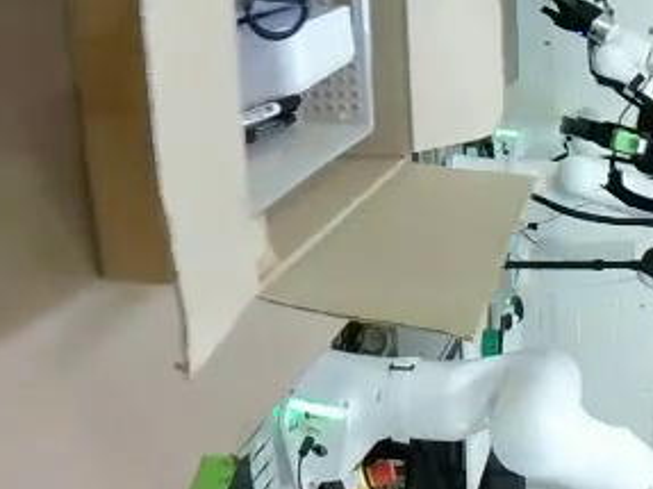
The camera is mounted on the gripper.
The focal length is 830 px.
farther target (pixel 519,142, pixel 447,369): Pixel 519,142.
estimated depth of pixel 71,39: 444 millimetres.
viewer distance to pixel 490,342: 2333 millimetres.
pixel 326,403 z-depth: 1071 millimetres.
